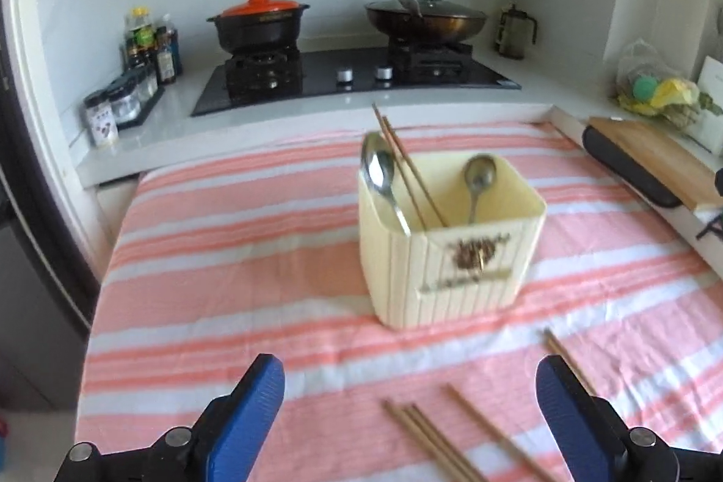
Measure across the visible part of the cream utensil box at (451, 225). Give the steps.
Real size ≈ 17.5 cm
Edge pixels: (437, 153), (469, 315)
Size in the image = √((469 − 437)² + (315 − 153)²) = 165 px
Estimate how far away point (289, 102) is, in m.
0.666
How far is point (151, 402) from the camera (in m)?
0.279
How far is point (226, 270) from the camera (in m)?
0.410
